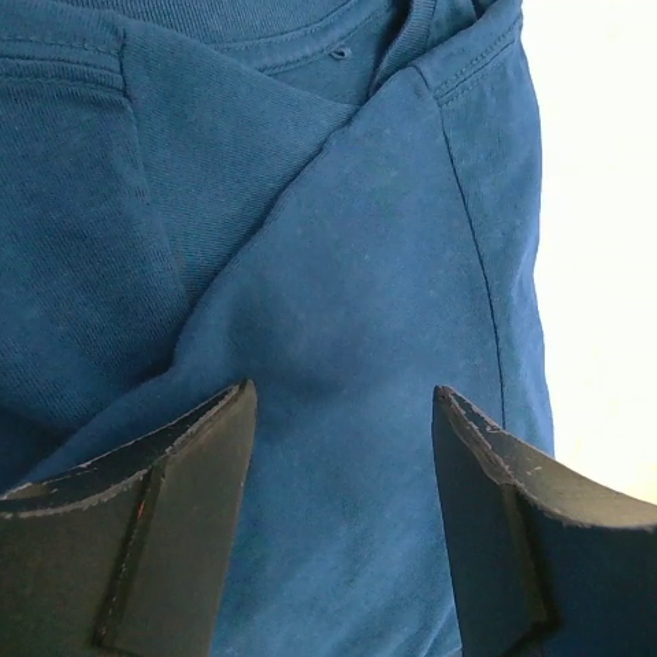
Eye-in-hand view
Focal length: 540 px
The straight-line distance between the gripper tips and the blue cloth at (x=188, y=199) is 6.5 cm.
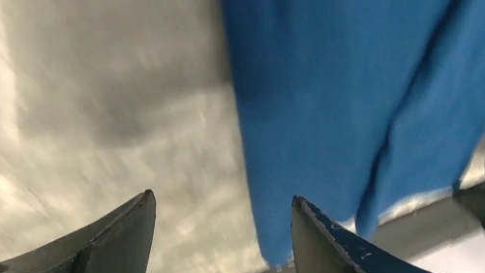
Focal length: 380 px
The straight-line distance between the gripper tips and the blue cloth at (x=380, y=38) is 10.7 cm.
